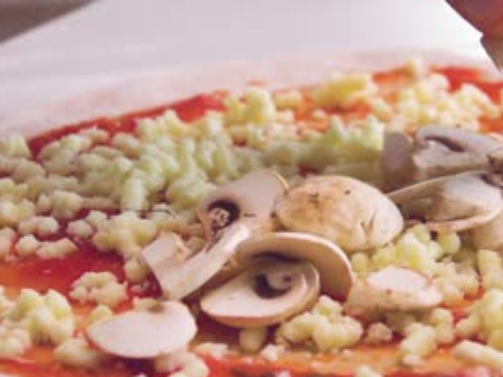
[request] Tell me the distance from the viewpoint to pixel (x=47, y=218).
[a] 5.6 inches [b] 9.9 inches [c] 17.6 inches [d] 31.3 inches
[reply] d
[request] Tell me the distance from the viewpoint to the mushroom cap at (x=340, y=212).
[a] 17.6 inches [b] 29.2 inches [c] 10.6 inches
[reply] b
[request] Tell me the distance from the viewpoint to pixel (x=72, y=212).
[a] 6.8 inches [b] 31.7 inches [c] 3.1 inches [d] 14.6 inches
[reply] b
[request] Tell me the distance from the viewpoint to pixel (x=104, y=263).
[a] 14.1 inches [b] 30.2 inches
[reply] b
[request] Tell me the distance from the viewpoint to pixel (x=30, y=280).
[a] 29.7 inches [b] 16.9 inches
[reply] a
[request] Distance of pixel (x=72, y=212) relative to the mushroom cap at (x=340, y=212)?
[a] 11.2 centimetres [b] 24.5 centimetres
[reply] a
